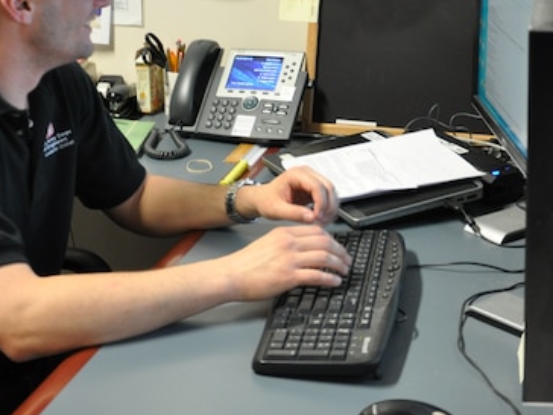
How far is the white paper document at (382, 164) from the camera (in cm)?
160.9
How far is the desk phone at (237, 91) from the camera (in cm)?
198.7
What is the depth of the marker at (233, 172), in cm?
174.4
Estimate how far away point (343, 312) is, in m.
1.139
